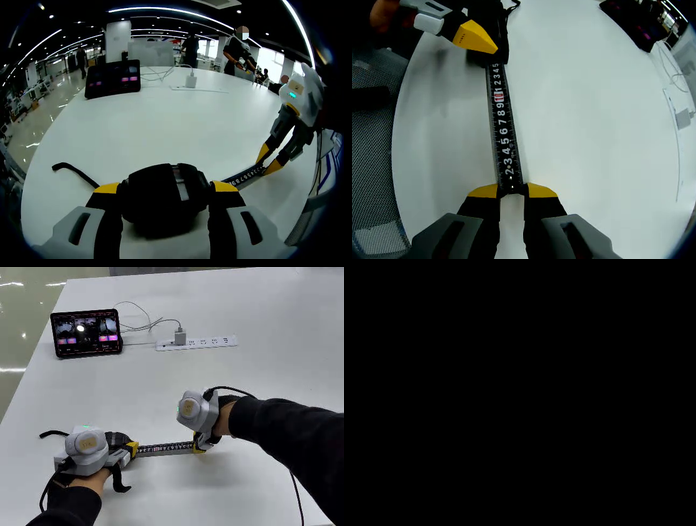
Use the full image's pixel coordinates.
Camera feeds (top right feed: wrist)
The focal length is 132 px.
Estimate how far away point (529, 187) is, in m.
0.092
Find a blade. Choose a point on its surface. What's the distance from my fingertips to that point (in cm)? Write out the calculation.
Where the fingertips would meet: pixel (516, 179), depth ≈ 12.5 cm
Blade: pixel (503, 124), depth ≈ 12.6 cm
Forward = object depth − fingertip depth = 12.6 − 12.5 = 0.1 cm
Right of the fingertips ≈ -1.3 cm
Down from the fingertips ≈ -5.7 cm
Total distance = √(forward² + right² + down²) = √(0.1² + (-1.3)² + (-5.7)²) = 5.8 cm
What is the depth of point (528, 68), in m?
0.168
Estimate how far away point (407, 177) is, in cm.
13.1
